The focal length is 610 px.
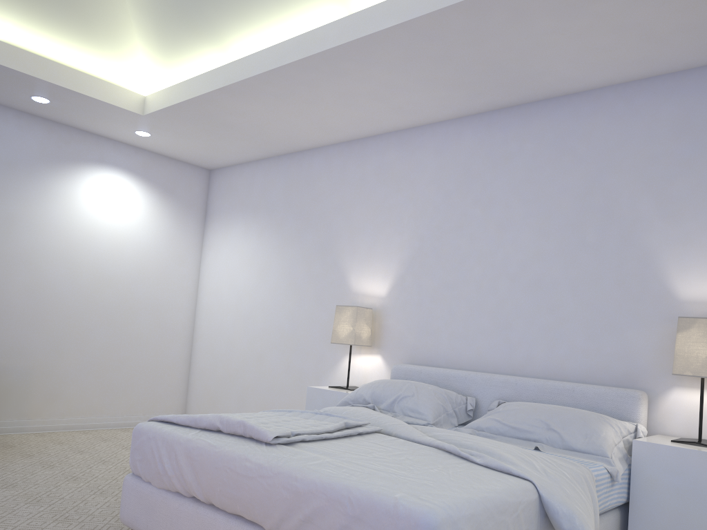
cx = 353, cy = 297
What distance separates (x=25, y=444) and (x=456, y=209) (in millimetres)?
3482

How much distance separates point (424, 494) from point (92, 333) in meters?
4.19

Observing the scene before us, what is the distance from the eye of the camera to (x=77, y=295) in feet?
16.8

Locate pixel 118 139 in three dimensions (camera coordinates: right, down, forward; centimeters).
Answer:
(-203, -137, 527)

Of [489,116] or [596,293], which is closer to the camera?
[596,293]

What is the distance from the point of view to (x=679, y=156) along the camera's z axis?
3176 millimetres

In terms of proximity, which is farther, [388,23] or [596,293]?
[596,293]

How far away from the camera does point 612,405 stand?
3.10 meters

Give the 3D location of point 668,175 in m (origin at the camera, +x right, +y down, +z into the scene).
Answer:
(1.65, -0.64, 3.20)

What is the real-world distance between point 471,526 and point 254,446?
2.90ft

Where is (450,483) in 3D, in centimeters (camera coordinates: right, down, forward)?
(31, 60, 197)

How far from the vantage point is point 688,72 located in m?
3.19

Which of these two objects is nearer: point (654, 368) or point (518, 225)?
point (654, 368)

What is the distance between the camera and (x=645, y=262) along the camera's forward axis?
3.23m

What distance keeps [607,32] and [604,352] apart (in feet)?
5.32

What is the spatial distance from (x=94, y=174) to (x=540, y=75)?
146 inches

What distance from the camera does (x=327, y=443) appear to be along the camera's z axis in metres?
2.45

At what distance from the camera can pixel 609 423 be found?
290 centimetres

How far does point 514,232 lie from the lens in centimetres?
376

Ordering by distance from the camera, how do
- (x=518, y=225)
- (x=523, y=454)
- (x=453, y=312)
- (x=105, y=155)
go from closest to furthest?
(x=523, y=454)
(x=518, y=225)
(x=453, y=312)
(x=105, y=155)

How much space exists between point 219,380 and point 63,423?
132 centimetres

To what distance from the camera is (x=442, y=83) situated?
3.62m

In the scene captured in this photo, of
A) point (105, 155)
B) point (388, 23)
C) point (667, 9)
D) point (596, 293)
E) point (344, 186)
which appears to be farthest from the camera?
point (105, 155)
